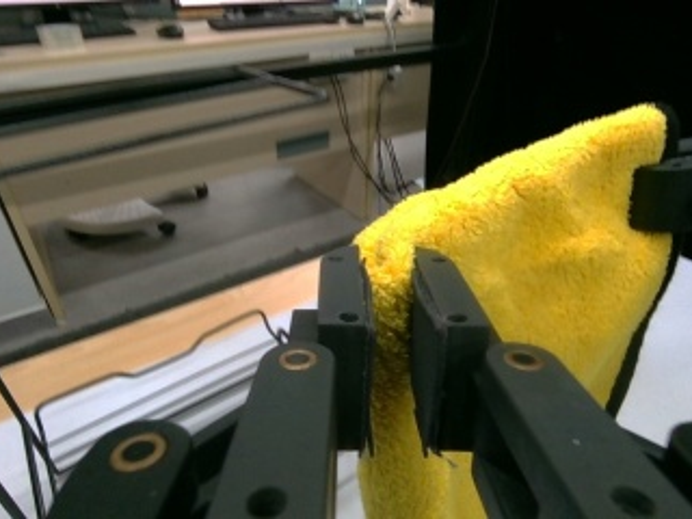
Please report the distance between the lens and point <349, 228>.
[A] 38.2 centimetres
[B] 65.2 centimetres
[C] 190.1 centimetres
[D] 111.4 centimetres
C
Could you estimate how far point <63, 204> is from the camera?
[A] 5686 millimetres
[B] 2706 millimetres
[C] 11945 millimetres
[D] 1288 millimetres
D
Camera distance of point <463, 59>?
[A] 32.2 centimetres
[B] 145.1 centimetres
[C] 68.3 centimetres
B
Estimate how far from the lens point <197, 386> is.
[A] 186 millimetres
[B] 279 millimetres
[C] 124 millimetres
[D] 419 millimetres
D
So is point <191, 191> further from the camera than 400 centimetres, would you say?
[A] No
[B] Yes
A
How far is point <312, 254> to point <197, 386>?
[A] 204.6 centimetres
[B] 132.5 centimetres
B
